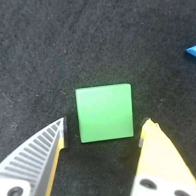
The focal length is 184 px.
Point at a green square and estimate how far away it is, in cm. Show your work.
Position in the image: (103, 110)
Endpoints: (77, 115), (132, 110)
Size in the image = √((132 - 77)² + (115 - 110)²) = 55 px
True size ≈ 3.8 cm
Distance from the camera = focal length · true size / size in the image = 184 · 3.8 / 55 = 12.7 cm
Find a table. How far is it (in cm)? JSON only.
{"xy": [10, 61], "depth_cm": 12.9}
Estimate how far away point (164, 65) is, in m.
0.137
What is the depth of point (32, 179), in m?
0.080
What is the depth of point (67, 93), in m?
0.134
